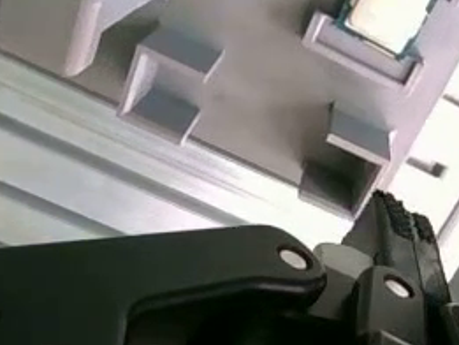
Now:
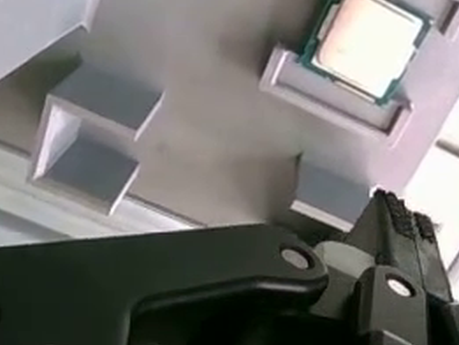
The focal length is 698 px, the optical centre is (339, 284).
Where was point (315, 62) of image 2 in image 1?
[347, 24]
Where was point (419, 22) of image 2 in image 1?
out of view
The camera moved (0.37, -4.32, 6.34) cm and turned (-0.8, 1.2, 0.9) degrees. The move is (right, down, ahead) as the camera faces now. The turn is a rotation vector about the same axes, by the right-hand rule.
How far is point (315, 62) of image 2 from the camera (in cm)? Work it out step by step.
In image 1: (347, 24)
Lens distortion: small
Without the rotation = (347, 24) rotated by (0.8, -1.2, -0.9) degrees = (328, 13)
Shift in y = 13 − 62 = -49 px
Pixels from centre = 13 − 284 = -271 px
Depth = (focal length × move down − pixels from centre × move ahead) ÷ shift = (698 × (-4.32) − (-271) × 6.34) ÷ (-49) = (-3015.36 − (-1718.14)) ÷ (-49) = -1297.22 ÷ (-49) = 26.5 cm
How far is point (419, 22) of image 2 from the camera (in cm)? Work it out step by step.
In image 1: out of view, so can't triangulate
Depth by eye ≈ 25.1 cm
